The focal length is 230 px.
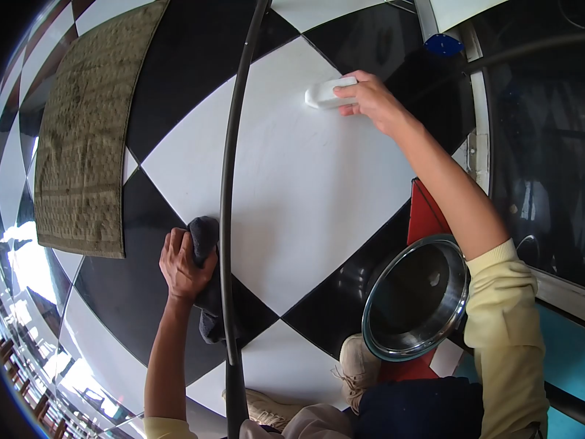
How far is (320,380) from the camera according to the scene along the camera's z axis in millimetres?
433

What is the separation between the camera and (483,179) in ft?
1.291

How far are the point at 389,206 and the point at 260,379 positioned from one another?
0.487 meters

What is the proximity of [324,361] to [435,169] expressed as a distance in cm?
44.4

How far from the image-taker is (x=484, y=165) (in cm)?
38.7

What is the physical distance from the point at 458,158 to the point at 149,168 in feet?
2.179

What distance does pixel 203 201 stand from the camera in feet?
1.214

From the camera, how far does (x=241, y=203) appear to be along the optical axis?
381 millimetres

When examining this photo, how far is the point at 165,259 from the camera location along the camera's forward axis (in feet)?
1.074

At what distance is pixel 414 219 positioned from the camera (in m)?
0.409

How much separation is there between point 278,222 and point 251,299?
0.516ft

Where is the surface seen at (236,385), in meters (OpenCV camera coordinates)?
(-0.097, 0.264, 0.281)

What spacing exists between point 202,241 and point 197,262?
0.118 ft

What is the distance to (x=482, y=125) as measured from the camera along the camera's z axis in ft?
1.234

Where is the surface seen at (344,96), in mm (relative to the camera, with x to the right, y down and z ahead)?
(75, -189, 300)

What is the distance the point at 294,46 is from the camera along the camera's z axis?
343 mm

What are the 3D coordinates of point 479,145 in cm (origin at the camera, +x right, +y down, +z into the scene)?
(46.2, -18.9, 39.5)

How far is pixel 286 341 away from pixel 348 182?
0.342m
